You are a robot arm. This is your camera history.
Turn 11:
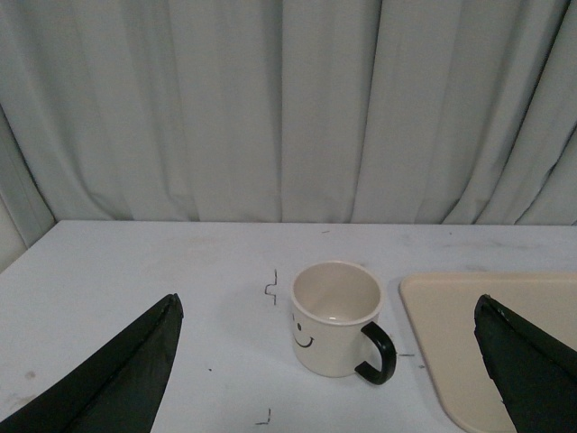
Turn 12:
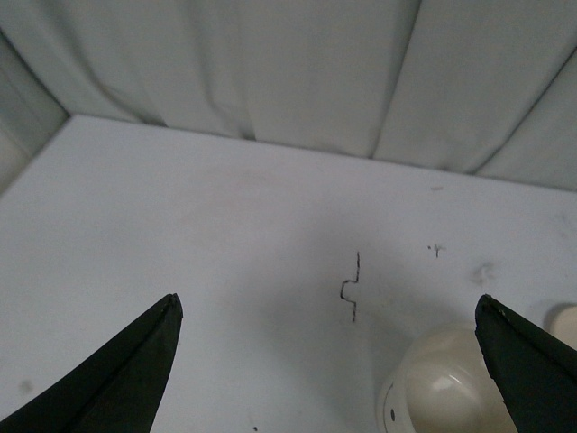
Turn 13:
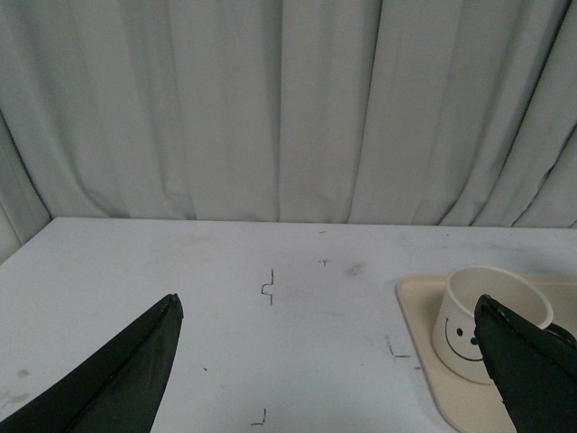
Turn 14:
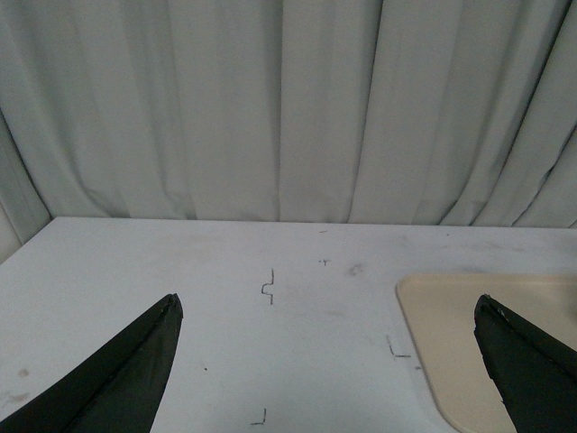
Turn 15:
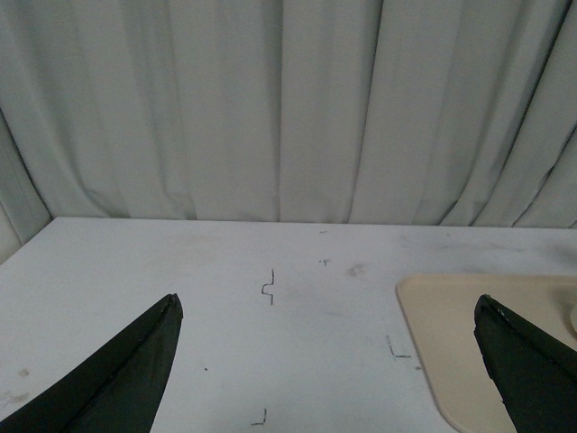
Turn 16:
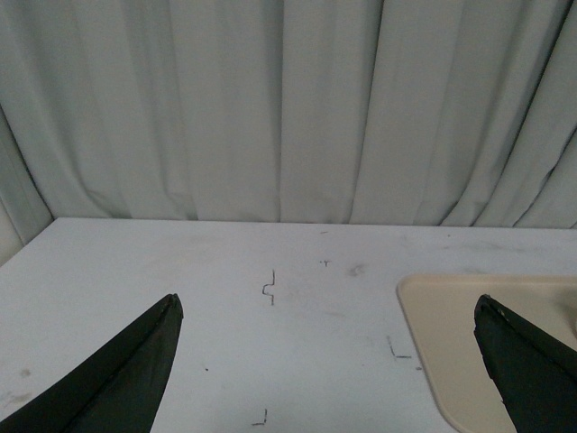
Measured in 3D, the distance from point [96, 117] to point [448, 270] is 21.9 inches.
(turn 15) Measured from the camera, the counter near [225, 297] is 18.4 inches away.
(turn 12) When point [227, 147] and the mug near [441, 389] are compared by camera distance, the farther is point [227, 147].
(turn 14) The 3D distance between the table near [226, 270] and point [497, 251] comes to 16.7 inches.
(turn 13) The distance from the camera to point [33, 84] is 18.9 inches.
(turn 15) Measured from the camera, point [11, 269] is 20.1 inches away.
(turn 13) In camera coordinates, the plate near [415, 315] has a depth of 17.4 inches.
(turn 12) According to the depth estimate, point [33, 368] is 11.5 inches from the camera.
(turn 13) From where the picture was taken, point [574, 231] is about 24.4 inches away.
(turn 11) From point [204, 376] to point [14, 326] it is 10.0 inches.
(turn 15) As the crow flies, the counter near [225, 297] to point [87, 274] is 8.2 inches.
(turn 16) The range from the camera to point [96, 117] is 20.3 inches.
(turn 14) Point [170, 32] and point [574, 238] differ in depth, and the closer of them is point [170, 32].
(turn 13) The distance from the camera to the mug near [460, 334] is 13.5 inches.
